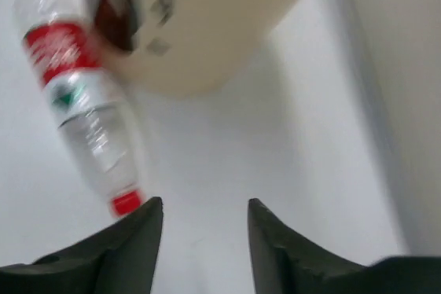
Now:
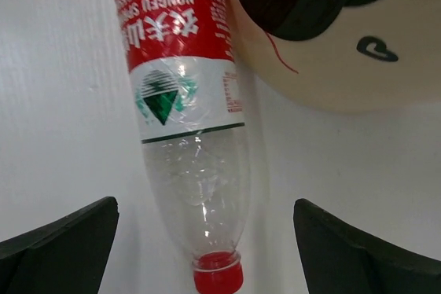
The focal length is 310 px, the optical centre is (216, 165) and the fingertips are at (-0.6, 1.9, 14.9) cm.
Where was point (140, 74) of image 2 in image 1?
[49, 88]
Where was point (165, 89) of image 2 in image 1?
[65, 91]
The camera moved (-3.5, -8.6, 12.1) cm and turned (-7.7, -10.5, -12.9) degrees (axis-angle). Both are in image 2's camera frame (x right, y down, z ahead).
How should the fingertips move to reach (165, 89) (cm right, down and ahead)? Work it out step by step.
In image 1: (65, 91)
Lens distortion: small
Without the rotation = (65, 91) rotated by (7.7, 10.5, 12.9) degrees = (149, 26)
Parallax in y = 26 - 89 = -63 px
Pixels from centre = 26 - 165 = -139 px
Depth = (focal length * move down - pixels from centre * move ahead) / parallax = (310 * (-8.6) - (-139) * 12.1) / (-63) = (-2666 - (-1681.9)) / (-63) = -984.1 / (-63) = 15.6 cm
Right of the camera = (x - centre x) * depth / focal length = (165 - 216) * 15.6 / 310 = -2.6 cm
Down from the camera = (y - centre y) * depth / focal length = (89 - 165) * 15.6 / 310 = -3.8 cm
From the fingertips = (right, down, depth) - fingertips = (-2.6, -3.8, 15.6) - (-0.6, 1.9, 14.9) = (-2.0, -5.7, 0.7) cm
Between the fingers? no
